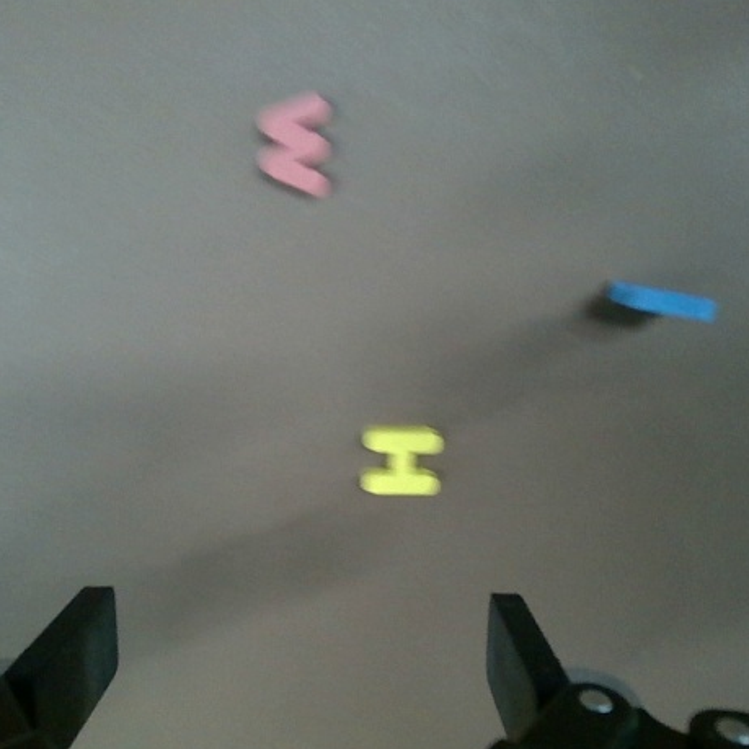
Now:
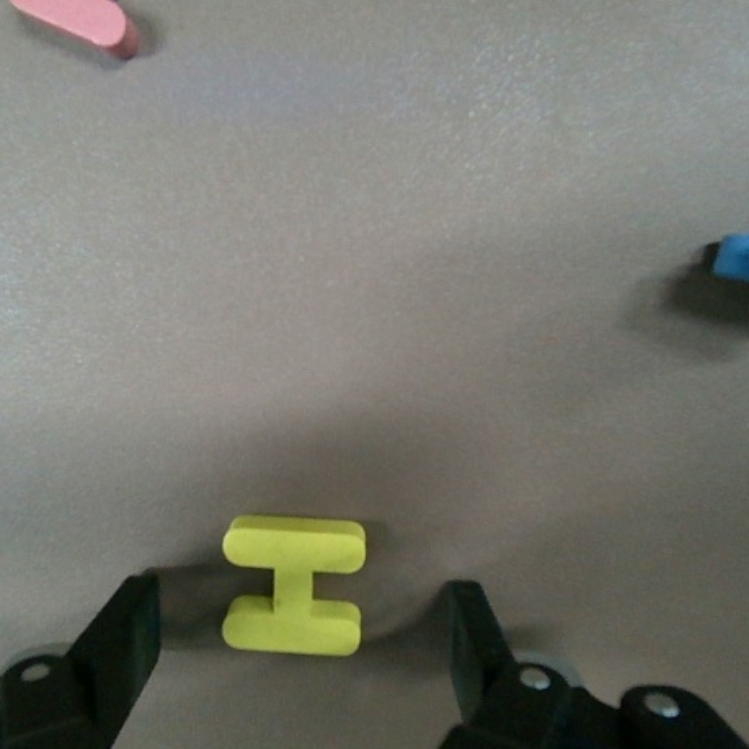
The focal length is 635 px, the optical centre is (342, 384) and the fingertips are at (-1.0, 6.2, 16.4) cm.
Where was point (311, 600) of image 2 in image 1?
[411, 467]
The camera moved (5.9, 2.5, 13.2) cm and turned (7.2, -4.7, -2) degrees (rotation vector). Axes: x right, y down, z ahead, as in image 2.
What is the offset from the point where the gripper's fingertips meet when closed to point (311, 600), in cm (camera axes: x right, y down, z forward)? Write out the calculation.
In image 1: (411, 467)
Lens distortion: small
Corrected for the turn = (411, 467) rotated by (-7.2, 4.7, 2) degrees = (462, 555)
Parallax in x = 462 - 311 = 151 px
Pixels from centre = 462 - 342 = 120 px
Depth = (focal length * move right - pixels from centre * move ahead) / parallax = (635 * 5.9 - 120 * 13.2) / 151 = (3746.5 - 1584) / 151 = 2162.5 / 151 = 14.3 cm
Right of the camera = (x - centre x) * depth / focal length = (311 - 342) * 14.3 / 635 = -0.7 cm
Down from the camera = (y - centre y) * depth / focal length = (600 - 384) * 14.3 / 635 = 4.9 cm
From the fingertips = (right, down, depth) - fingertips = (-0.7, 4.9, 14.3) - (-1.0, 6.2, 16.4) = (0.3, -1.3, -2.1) cm
Between the fingers? maybe
